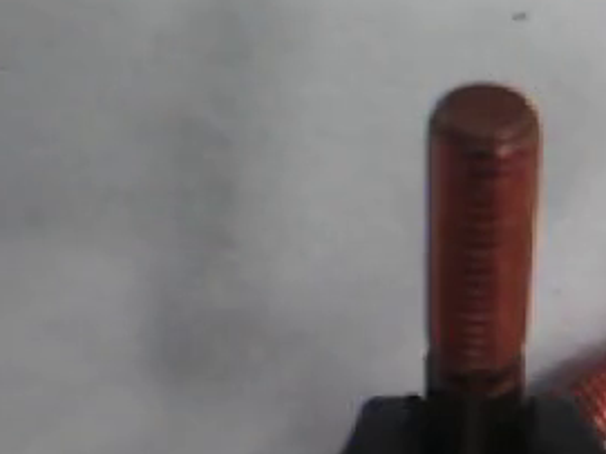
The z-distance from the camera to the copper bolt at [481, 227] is 9 centimetres.
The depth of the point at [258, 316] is 15 centimetres.
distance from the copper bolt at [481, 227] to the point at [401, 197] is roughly 5 centimetres
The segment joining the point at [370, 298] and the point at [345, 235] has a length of 1 centimetre.
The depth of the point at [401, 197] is 14 centimetres.
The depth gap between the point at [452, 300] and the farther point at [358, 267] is 5 centimetres.
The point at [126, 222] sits 14 centimetres from the camera.
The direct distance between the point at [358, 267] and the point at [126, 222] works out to 3 centimetres.
